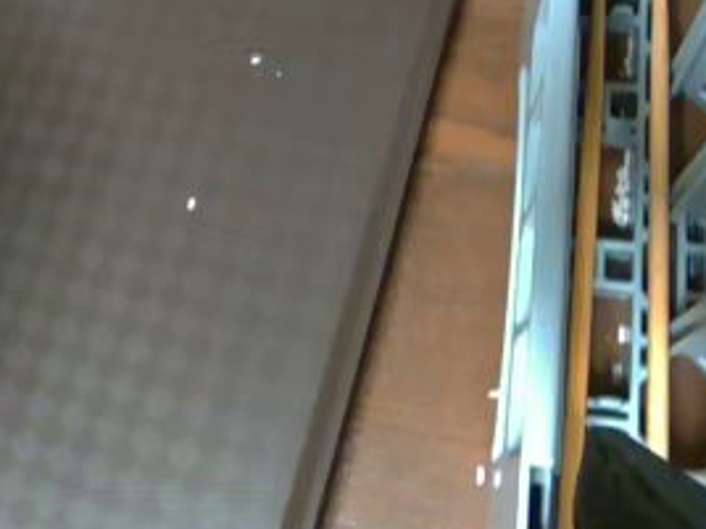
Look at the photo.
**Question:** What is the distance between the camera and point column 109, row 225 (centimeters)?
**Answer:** approx. 38.5 cm

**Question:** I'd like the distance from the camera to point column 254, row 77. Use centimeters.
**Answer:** approx. 39.4 cm

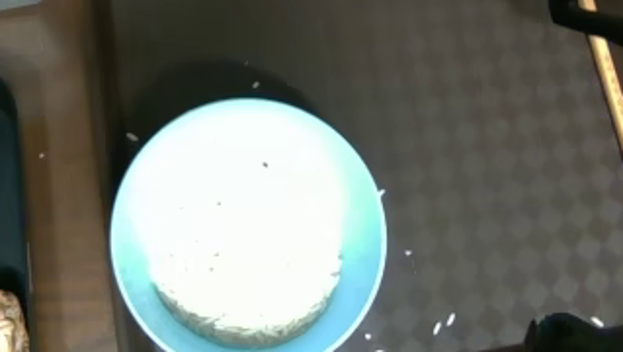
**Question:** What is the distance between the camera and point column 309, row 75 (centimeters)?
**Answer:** approx. 34.0 cm

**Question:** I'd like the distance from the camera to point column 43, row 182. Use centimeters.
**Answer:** approx. 30.5 cm

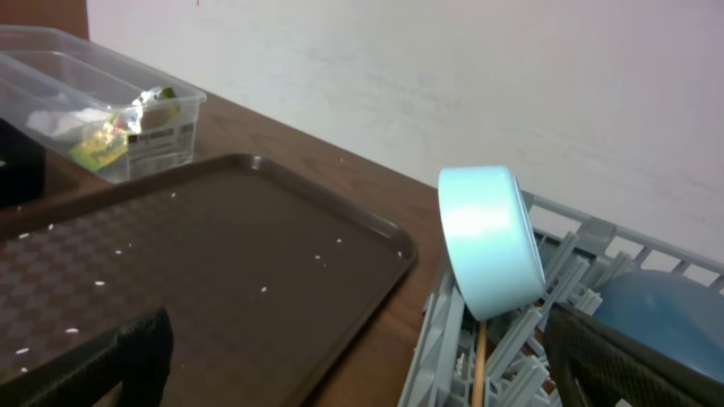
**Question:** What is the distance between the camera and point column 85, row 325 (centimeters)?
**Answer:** approx. 26.0 cm

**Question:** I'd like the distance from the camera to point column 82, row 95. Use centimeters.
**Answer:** approx. 36.6 cm

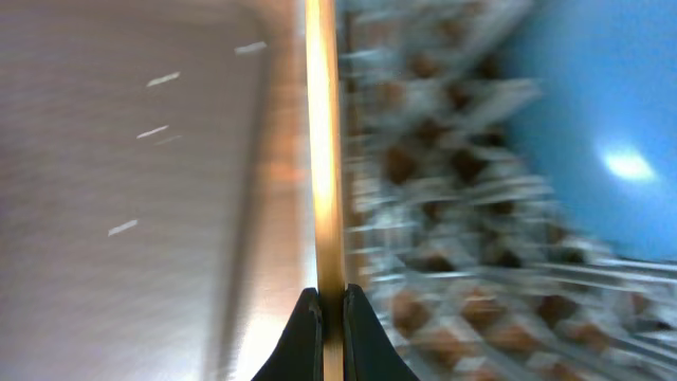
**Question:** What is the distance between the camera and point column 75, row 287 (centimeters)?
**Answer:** approx. 24.6 cm

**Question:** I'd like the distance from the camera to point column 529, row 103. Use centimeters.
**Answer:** approx. 19.6 cm

